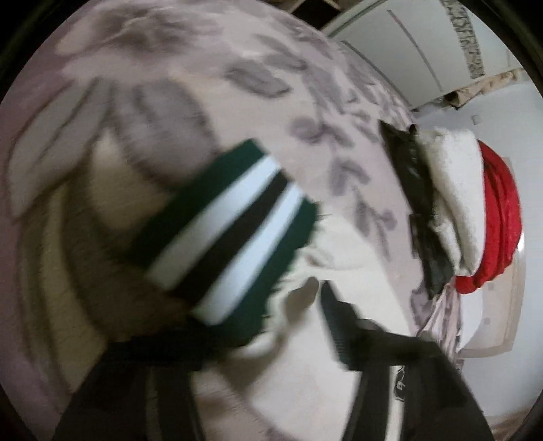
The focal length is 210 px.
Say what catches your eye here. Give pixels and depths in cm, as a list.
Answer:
- flowery bedspread (237, 67): 12.0 cm

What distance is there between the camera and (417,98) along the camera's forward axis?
2.716ft

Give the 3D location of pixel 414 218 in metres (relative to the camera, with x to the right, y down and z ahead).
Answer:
(0.213, -0.014, 0.259)

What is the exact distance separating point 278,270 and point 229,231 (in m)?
0.03

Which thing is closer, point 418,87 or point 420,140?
point 420,140

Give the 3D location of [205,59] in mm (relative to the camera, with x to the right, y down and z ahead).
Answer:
(-48, -120, 106)

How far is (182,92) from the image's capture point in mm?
95

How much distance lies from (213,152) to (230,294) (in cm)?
7.3

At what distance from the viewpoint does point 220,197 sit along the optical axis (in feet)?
0.30

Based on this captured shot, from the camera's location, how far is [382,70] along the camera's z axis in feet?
2.23

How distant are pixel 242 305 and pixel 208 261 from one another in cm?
2.7

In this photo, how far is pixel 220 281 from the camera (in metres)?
0.09

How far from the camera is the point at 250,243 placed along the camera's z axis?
0.323 feet

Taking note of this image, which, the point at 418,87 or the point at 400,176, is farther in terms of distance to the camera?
the point at 418,87

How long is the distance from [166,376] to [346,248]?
0.459ft

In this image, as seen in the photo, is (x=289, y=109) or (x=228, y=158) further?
(x=289, y=109)

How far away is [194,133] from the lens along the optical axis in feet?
0.32

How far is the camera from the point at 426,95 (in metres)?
0.77
